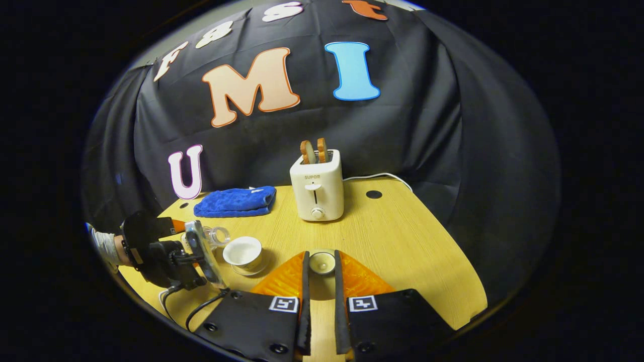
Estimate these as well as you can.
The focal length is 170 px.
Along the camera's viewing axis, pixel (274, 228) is 43 cm out.
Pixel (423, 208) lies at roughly 40 cm from the camera.
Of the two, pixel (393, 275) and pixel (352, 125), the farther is pixel (352, 125).
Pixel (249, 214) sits 49 cm from the camera.
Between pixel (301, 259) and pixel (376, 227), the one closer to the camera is pixel (301, 259).
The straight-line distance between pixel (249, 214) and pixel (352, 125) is 50 cm.
